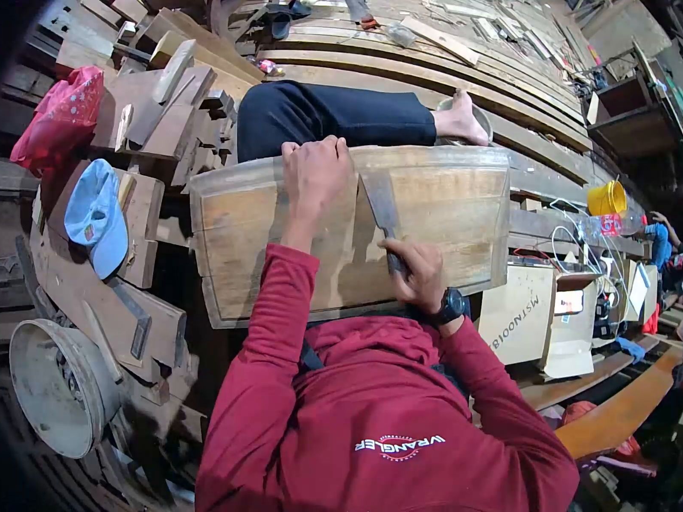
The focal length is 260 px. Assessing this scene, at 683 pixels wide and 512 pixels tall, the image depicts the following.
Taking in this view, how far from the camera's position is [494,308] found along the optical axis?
53.9cm

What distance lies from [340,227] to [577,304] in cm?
84.5

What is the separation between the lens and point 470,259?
431mm

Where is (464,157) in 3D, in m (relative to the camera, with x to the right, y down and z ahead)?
(0.220, -0.179, 0.410)

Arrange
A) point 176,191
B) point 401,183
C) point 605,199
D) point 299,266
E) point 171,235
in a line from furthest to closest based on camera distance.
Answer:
point 605,199
point 171,235
point 176,191
point 401,183
point 299,266

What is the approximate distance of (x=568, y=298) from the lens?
2.075 ft

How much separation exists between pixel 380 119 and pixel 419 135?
0.091 metres

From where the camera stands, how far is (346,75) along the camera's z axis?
101.9 centimetres

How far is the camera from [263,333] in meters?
0.345

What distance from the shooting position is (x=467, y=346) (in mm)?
388

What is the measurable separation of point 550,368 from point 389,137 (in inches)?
31.16

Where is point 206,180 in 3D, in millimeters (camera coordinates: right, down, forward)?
(-228, -123, 385)

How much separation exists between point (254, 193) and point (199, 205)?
4.31 inches

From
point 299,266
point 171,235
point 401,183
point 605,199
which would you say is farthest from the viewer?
point 605,199

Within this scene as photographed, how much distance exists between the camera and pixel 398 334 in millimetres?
404

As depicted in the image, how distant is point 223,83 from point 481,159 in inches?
34.72

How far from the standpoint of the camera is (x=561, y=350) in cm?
56.7

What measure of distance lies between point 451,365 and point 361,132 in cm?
44.3

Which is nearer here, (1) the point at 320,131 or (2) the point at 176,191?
(1) the point at 320,131

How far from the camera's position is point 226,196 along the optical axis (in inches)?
14.76

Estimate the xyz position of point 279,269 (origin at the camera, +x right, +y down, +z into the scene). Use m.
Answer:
(-0.085, 0.019, 0.352)

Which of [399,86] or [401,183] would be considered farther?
[399,86]

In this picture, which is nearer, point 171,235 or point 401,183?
point 401,183
